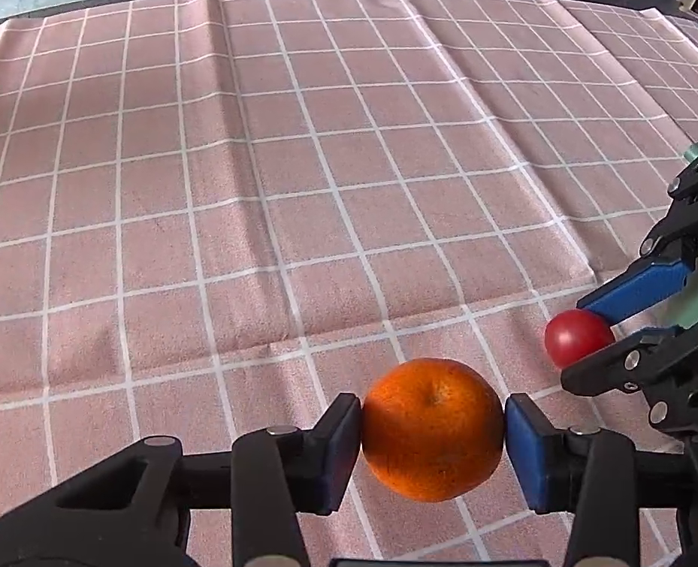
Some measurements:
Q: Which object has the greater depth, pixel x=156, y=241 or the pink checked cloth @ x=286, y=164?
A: The pink checked cloth @ x=286, y=164
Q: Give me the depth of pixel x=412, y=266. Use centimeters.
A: 26.6 centimeters
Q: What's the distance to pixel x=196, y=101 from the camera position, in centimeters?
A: 32.4 centimeters
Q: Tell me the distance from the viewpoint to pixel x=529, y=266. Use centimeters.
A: 27.5 centimeters
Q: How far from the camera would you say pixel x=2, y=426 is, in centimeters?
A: 19.5 centimeters
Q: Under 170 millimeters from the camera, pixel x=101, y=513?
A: Yes
